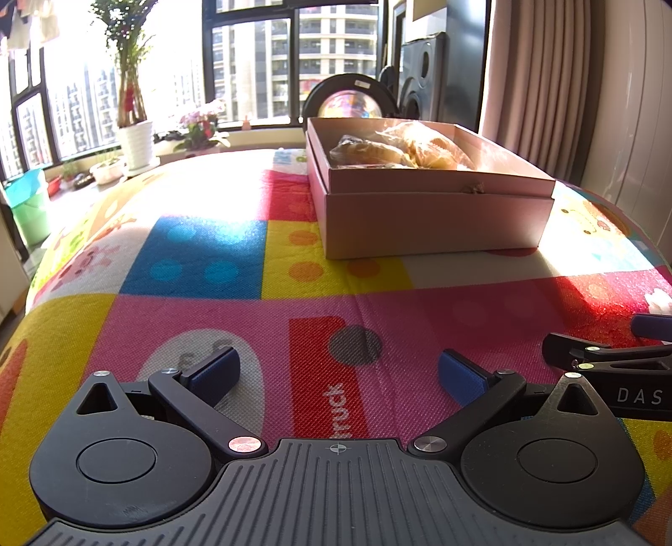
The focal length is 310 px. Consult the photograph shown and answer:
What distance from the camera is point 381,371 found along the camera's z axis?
152 millimetres

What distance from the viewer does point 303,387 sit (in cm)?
14.3

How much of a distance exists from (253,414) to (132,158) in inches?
98.53

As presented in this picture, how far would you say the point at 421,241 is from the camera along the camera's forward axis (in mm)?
225

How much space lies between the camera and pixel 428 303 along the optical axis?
19.5 centimetres

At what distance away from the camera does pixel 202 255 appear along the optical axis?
0.212m

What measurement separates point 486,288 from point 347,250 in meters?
0.105

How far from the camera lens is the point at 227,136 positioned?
197.3 cm

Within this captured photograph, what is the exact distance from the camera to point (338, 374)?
150mm

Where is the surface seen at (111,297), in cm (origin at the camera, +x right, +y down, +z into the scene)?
(-14.5, 1.3, 16.2)

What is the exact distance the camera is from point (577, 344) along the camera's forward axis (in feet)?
0.400

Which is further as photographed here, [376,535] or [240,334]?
[240,334]

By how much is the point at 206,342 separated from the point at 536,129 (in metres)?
0.769

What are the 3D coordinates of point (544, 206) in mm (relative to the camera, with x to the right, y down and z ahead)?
(176, -61, 222)

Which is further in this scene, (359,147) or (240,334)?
(359,147)

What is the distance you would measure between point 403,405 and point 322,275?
4.13 inches

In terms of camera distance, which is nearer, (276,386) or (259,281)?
(276,386)

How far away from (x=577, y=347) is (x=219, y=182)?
0.346 metres

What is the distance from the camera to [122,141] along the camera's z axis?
1.787m

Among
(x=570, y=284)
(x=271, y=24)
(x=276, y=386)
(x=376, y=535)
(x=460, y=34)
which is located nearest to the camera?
(x=376, y=535)

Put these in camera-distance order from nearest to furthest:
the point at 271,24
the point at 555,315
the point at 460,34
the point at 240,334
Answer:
the point at 240,334
the point at 555,315
the point at 460,34
the point at 271,24

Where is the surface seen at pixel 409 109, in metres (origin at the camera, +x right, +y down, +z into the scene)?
(0.329, -0.781, 1.292)

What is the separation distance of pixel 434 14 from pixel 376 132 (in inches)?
43.80
